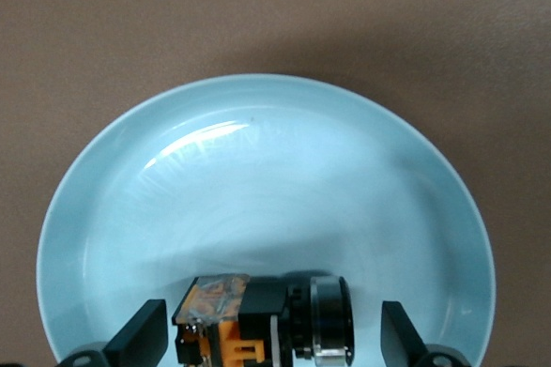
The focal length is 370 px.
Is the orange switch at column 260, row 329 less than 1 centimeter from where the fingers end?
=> no
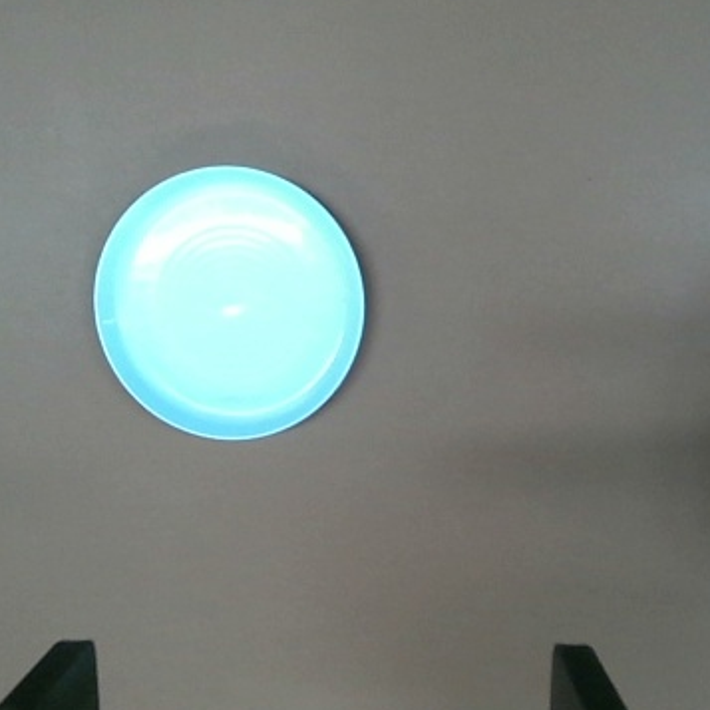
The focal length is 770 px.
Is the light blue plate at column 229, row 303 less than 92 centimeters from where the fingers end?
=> yes
